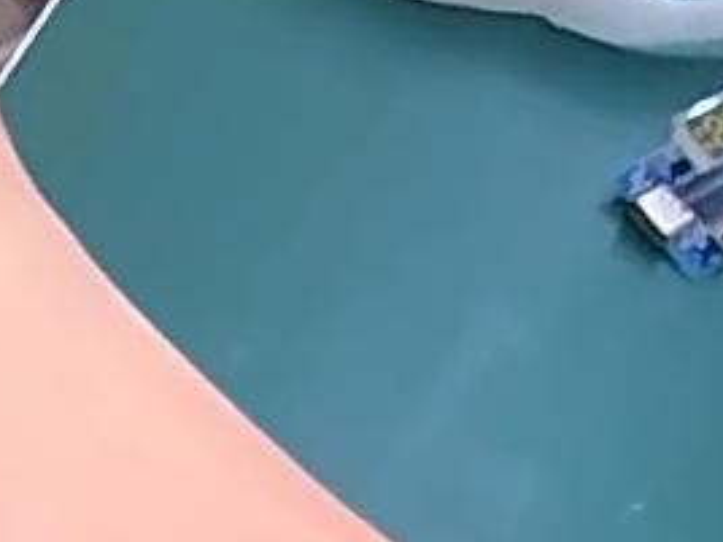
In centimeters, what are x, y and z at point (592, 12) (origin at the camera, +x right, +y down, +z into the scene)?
(4.0, -4.5, 28.4)

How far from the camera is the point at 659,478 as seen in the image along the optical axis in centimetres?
24.5

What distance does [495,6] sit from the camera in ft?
0.94

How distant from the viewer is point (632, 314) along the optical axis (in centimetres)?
26.5

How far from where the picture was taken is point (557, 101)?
0.29 metres

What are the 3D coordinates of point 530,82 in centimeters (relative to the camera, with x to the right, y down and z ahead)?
(3.0, -3.4, 28.8)

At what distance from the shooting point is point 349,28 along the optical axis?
11.34 inches

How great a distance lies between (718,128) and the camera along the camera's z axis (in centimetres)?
26.1

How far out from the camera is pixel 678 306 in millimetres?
265

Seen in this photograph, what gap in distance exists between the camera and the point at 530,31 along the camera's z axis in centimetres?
29.0

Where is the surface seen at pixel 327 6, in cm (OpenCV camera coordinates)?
(-0.7, -4.9, 29.0)

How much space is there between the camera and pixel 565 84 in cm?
28.8
